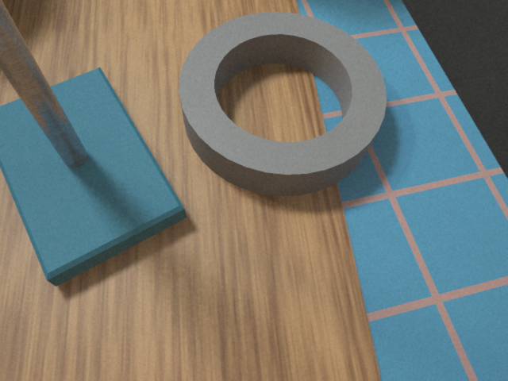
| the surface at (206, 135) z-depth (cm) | 21.5 |
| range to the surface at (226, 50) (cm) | 24.2 |
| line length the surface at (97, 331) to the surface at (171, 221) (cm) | 6.0 |
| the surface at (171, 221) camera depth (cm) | 21.1 |
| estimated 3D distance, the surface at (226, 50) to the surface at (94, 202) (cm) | 11.2 |
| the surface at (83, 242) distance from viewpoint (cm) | 19.5 |
